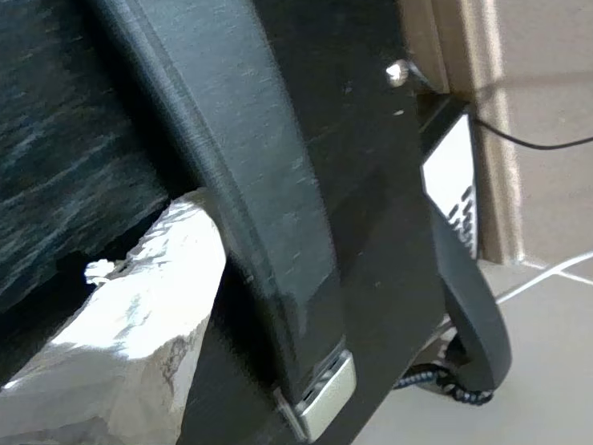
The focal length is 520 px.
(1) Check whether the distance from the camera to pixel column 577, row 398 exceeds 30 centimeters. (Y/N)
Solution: Y
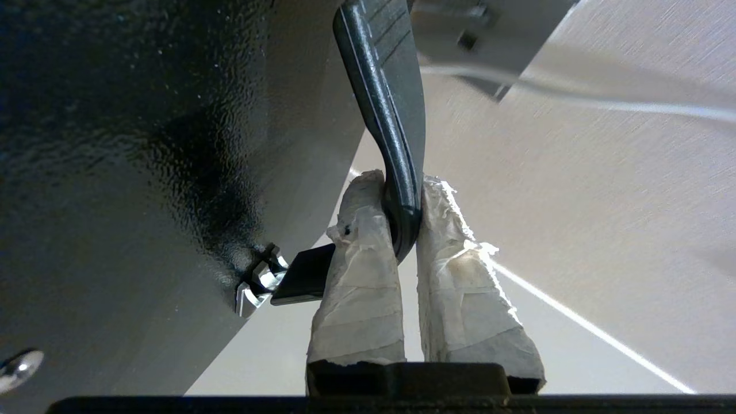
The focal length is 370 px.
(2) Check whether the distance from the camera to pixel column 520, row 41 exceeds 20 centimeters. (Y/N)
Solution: Y
